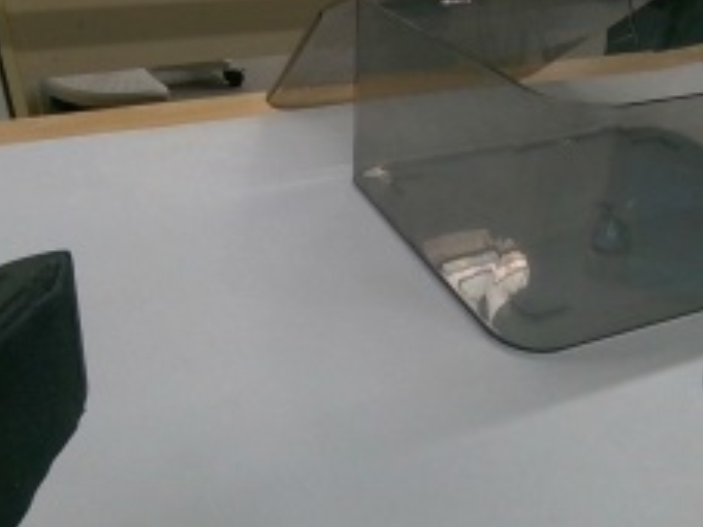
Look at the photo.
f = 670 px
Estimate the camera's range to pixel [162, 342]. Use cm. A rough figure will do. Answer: 25 centimetres
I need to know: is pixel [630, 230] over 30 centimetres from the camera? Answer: nope
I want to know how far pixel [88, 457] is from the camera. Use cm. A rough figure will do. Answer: 20 centimetres
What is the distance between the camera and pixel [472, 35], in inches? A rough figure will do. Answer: 14 inches
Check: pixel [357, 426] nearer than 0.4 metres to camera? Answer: yep
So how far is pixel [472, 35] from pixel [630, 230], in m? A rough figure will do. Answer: 0.17 metres
